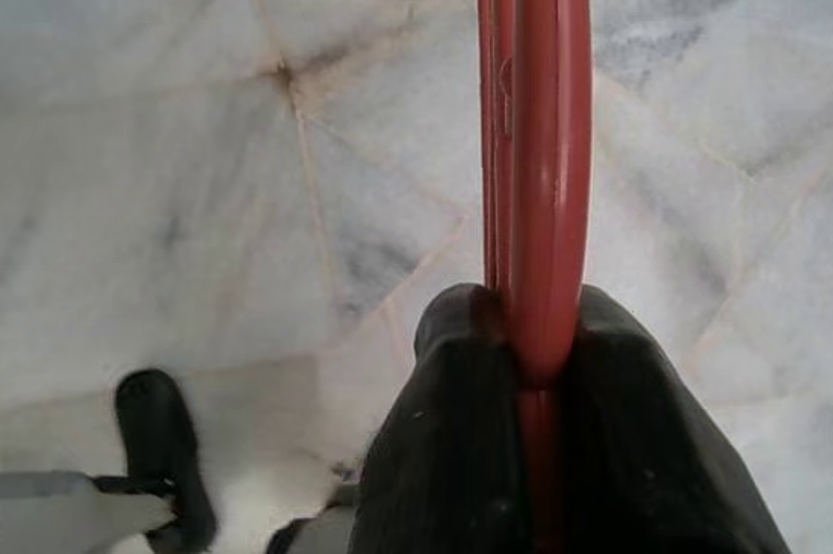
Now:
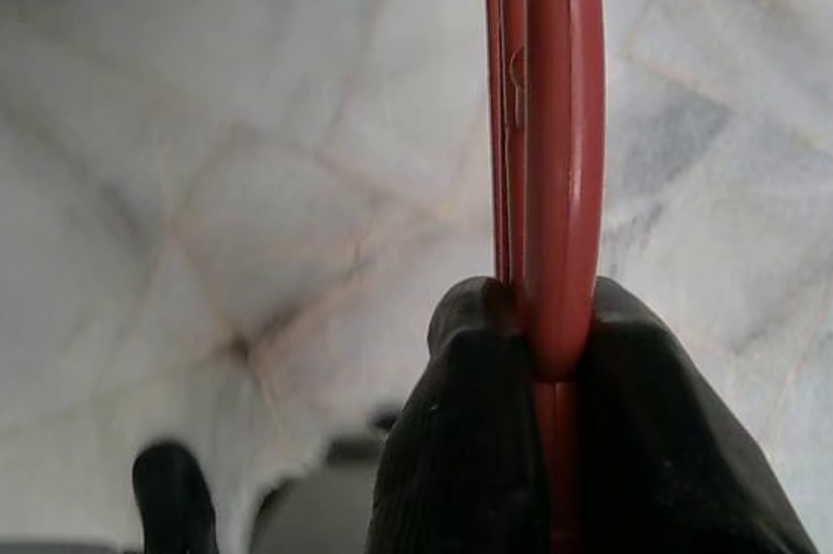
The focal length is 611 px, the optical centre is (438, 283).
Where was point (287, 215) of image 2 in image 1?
out of view
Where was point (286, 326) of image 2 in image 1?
[335, 63]
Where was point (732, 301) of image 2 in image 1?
[753, 126]
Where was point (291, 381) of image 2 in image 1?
[330, 111]
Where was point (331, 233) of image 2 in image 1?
out of view
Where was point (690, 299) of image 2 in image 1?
[714, 116]
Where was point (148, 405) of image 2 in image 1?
[193, 107]
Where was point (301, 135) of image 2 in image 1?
out of view
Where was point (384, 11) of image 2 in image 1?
out of view
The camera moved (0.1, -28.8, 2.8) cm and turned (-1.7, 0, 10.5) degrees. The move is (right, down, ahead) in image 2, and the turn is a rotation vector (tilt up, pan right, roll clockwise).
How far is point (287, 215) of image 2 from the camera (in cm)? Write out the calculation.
Same point in image 1: out of view, so can't triangulate
Depth by eye ≈ 65.8 cm
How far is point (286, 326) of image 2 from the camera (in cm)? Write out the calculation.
Same point in image 1: (335, 63)
Lens distortion: small
Without the rotation = (335, 63) rotated by (1.7, 0, -10.5) degrees = (293, 65)
Shift in y = 65 − 326 = -261 px
Pixels from centre = 65 − 283 = -218 px
Depth = (focal length × move down − pixels from centre × move ahead) ÷ shift = (611 × (-28.8) − (-218) × 2.8) ÷ (-261) = (-17596.8 − (-610.4)) ÷ (-261) = -16986.4 ÷ (-261) = 65.1 cm
